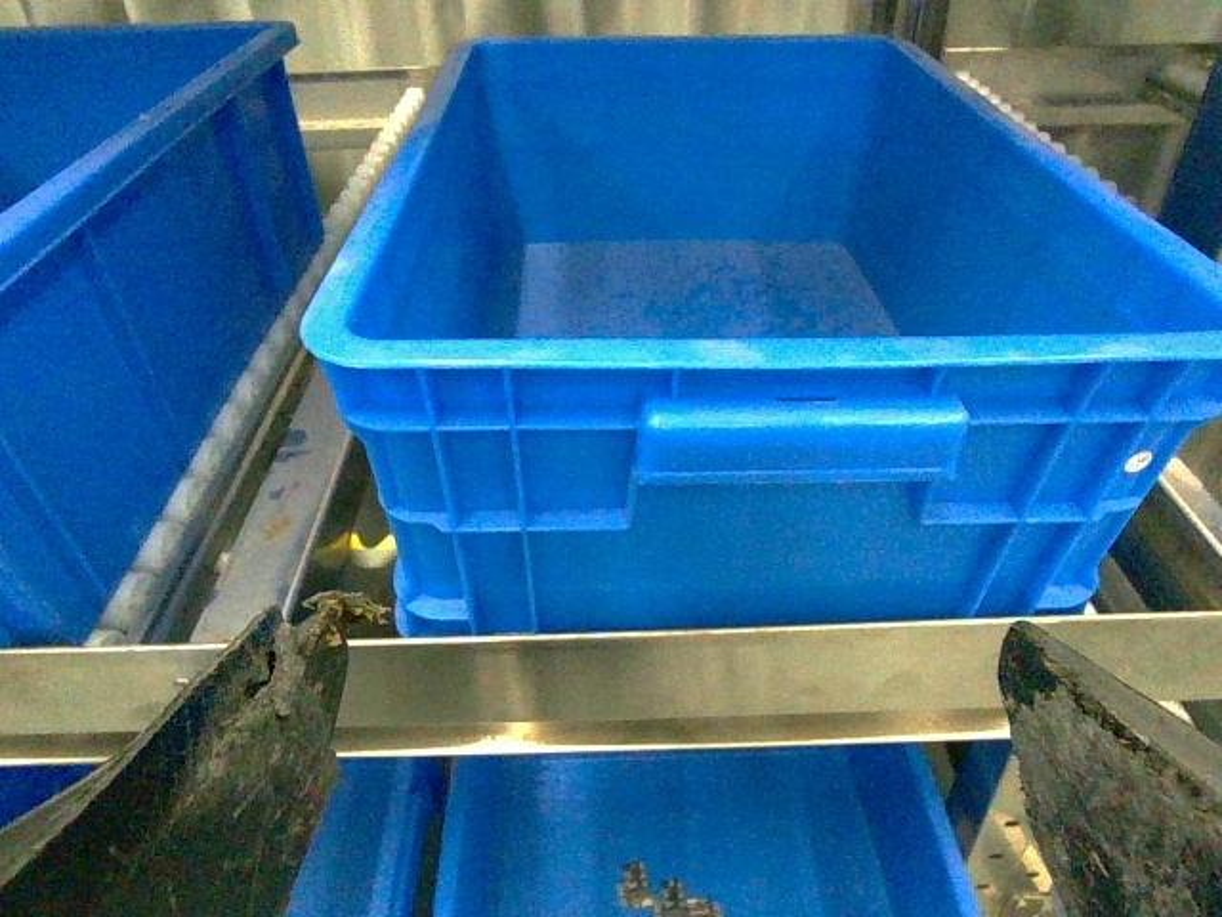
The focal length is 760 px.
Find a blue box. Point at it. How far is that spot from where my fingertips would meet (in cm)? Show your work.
Where the fingertips would meet: at (670, 638), depth ≈ 10.0 cm
Blue box: at (808, 830), depth ≈ 74.8 cm
Forward = object depth - fingertip depth = 74.8 - 10.0 = 64.8 cm
Right of the fingertips ≈ 18.8 cm
Down from the fingertips ≈ 33.7 cm
Total distance = sqrt(forward^2 + right^2 + down^2) = sqrt(64.8^2 + 18.8^2 + 33.7^2) = 75.4 cm
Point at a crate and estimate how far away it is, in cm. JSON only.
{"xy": [163, 228], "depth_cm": 41.1}
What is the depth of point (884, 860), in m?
0.700
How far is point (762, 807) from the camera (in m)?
0.767
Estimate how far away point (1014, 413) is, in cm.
26.2
